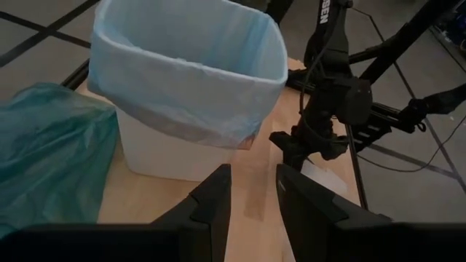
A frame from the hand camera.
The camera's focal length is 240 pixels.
To line the hand up with the light blue bag at (188, 68), how far left or right, and how far up or down? Reply in plain English. Answer: 5.6cm to the left and 3.6cm up in the gripper's own frame.
how far do I still have to push forward to be even with the light blue bag at (188, 68)
Tell me briefly. Answer: 14.2cm along the approach axis.
